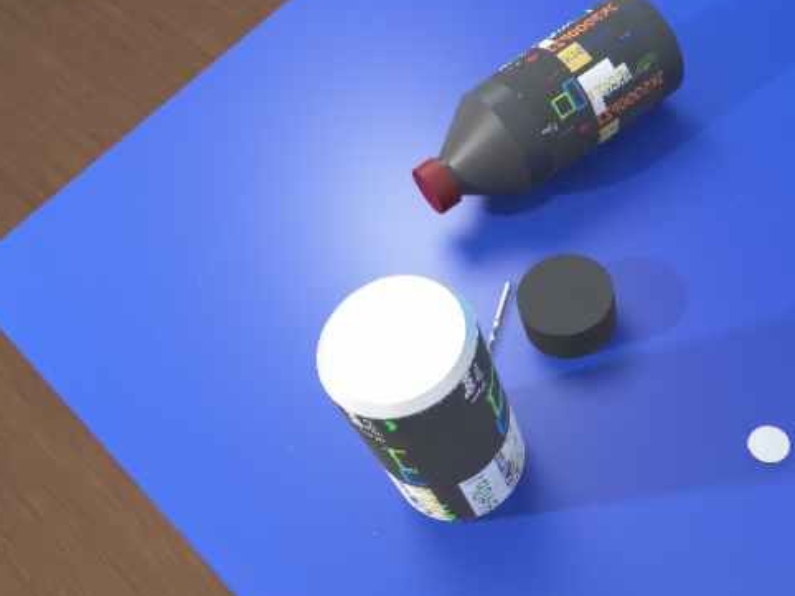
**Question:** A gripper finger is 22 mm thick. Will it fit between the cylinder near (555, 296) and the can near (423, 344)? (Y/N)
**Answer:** Y.

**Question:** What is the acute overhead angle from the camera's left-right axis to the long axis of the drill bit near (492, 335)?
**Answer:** 71 degrees.

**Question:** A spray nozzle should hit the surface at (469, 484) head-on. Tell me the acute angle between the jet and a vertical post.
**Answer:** 90 degrees.

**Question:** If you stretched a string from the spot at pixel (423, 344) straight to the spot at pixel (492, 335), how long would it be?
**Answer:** 141 mm.

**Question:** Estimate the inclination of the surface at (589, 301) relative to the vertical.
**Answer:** 90 degrees.

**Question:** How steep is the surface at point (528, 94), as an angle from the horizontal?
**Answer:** 20 degrees.

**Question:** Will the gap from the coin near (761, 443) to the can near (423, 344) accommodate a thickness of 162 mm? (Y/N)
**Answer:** N.

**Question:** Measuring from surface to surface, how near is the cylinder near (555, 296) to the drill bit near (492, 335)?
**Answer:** 11 mm.

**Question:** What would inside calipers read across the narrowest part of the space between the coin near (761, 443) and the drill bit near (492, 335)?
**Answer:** 136 mm.

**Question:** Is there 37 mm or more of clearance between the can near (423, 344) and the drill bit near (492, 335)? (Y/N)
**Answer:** N.

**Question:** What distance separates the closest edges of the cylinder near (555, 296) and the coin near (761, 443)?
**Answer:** 87 mm.

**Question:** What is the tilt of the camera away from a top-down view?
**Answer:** 38 degrees.

